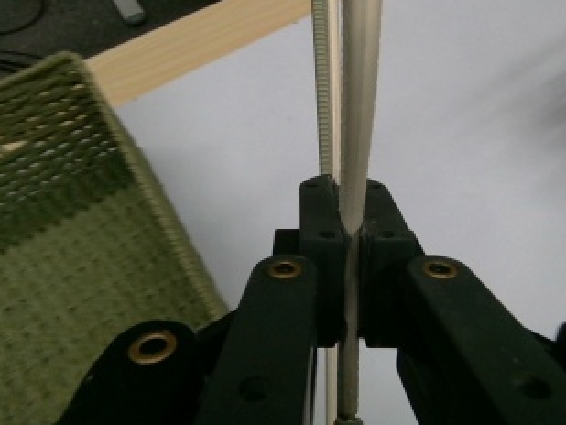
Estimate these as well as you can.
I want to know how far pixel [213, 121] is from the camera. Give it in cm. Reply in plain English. Its depth is about 40.4cm.
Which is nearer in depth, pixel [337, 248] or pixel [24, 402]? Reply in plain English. Pixel [337, 248].
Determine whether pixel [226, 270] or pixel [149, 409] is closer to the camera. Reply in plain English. That's pixel [149, 409].
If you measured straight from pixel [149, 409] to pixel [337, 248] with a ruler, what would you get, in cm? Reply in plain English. Around 4.6cm, point to point.
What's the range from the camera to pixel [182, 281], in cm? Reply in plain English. 33.3cm, roughly.
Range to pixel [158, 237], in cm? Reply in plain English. Depth: 35.1cm.
